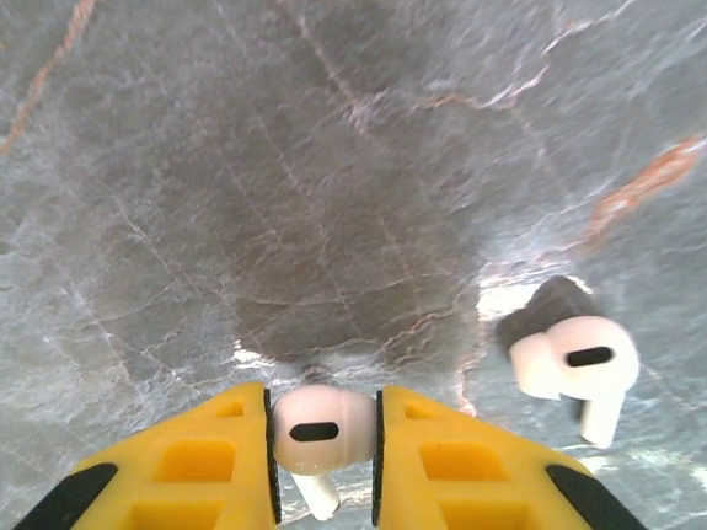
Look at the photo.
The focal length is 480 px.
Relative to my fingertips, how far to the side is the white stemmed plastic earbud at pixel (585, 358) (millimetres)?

For the fingers to line up with the white stemmed plastic earbud at pixel (585, 358), the hand should shift 46 millimetres to the right.

